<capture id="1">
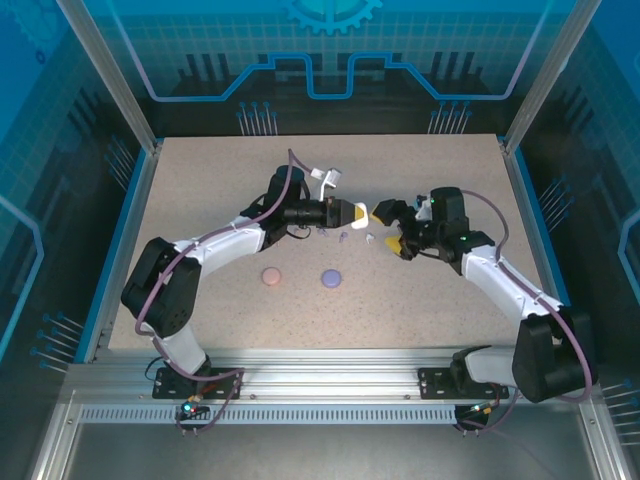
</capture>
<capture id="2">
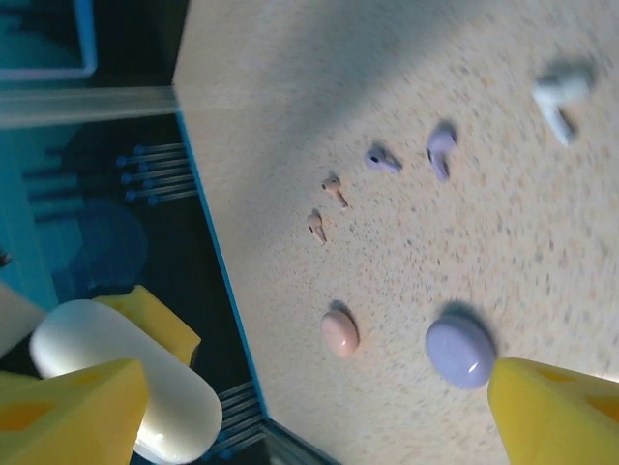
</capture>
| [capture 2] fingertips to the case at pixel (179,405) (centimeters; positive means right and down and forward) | (-3.6, 1.2, 0.1) |
